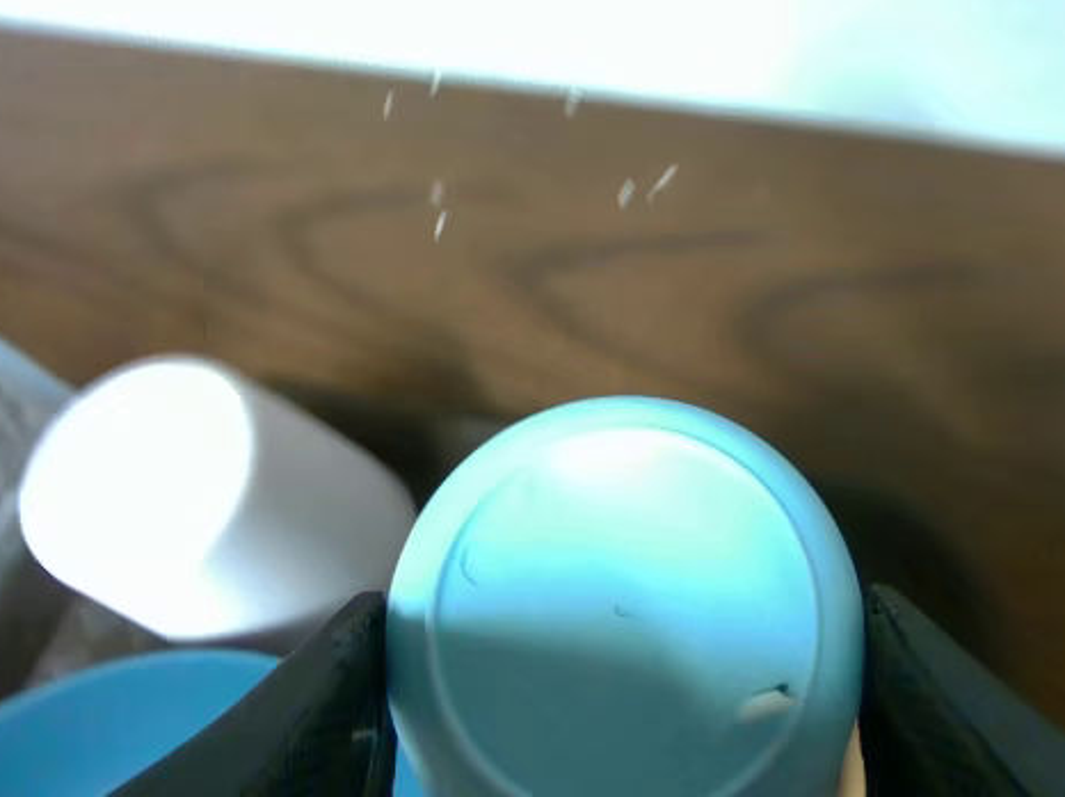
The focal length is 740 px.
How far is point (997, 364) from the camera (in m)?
0.26
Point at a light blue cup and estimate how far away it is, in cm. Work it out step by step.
Position in the image: (625, 594)
Endpoints: (389, 597), (858, 597)
Size in the image = 858 − 389 = 469 px
Actual size ≈ 5.3 cm
Depth = focal length × actual size ÷ size in the image = 740 × 5.3 ÷ 469 = 8.4 cm
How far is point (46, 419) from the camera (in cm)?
24.2
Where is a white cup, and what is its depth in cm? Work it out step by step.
Position in the image: (218, 519)
Endpoints: (150, 630), (277, 395)
Size in the image = √((277 − 150)² + (630 − 395)²) = 267 px
Actual size ≈ 6.4 cm
Depth = focal length × actual size ÷ size in the image = 740 × 6.4 ÷ 267 = 17.7 cm
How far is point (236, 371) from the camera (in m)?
0.29
